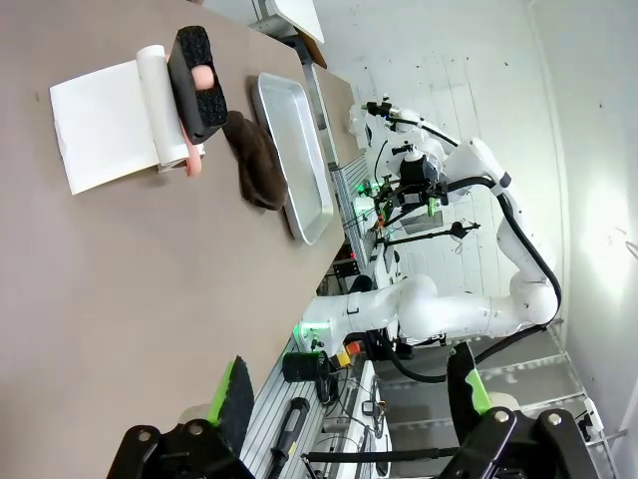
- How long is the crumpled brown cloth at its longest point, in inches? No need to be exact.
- 7 in.
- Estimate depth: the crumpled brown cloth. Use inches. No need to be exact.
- 22 in.
